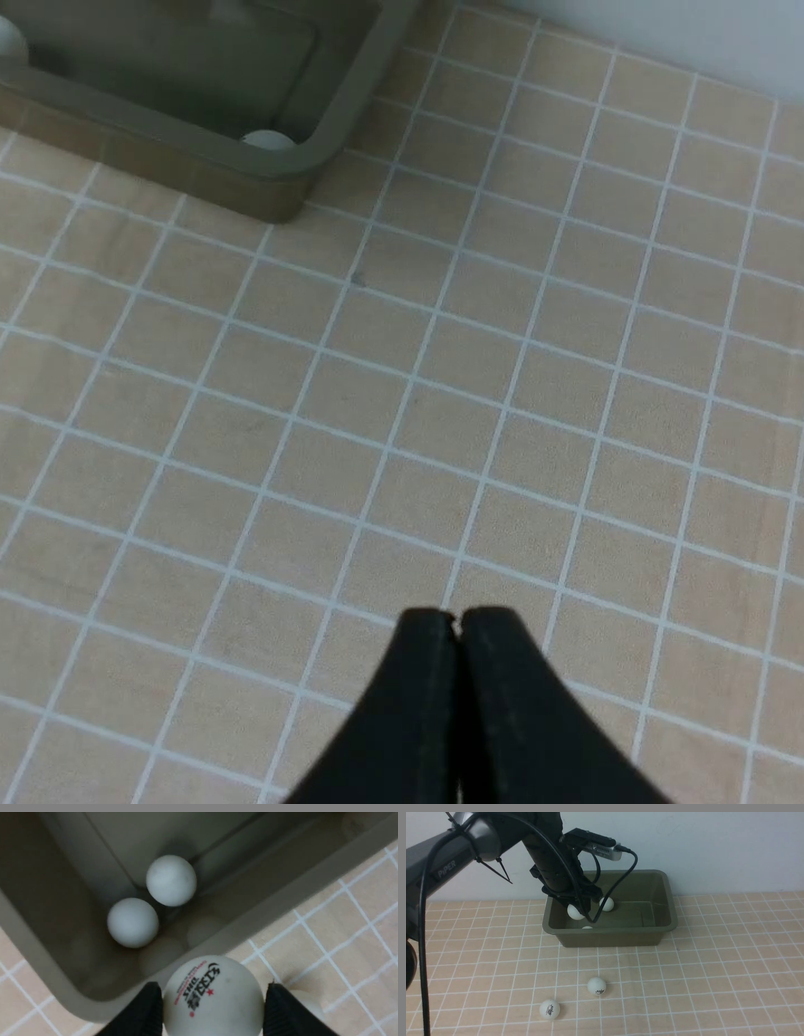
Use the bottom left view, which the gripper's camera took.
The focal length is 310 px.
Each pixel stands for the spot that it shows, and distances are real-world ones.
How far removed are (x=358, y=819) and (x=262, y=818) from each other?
0.258 feet

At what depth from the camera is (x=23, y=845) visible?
22.8cm

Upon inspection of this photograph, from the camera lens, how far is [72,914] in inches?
9.04

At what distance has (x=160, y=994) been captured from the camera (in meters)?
0.11

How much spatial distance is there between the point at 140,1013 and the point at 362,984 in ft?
0.82

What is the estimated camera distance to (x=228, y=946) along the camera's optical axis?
19.0 cm

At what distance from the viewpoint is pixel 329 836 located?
21.4 cm

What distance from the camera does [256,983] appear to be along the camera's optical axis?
114 millimetres

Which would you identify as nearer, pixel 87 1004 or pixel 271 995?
pixel 271 995

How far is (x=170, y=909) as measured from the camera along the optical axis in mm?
274

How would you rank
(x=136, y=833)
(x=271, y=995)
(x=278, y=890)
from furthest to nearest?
(x=136, y=833) → (x=278, y=890) → (x=271, y=995)

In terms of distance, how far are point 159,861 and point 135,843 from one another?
0.04 metres

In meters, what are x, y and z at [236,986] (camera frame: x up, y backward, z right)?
(-0.021, -0.106, 0.013)

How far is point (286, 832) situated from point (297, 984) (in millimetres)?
134

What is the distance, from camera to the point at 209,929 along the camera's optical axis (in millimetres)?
203

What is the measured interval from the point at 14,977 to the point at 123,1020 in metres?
0.24

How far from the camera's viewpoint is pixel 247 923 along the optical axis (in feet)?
0.62

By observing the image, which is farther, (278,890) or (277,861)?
(277,861)

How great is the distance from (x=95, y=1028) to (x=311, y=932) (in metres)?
0.21

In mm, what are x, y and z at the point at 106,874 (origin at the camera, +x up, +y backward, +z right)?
(43, -274, -80)

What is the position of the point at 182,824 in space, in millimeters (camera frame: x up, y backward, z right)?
(85, -268, -13)

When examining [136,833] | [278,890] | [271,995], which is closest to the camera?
[271,995]

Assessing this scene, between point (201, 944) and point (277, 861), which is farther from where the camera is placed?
point (277, 861)
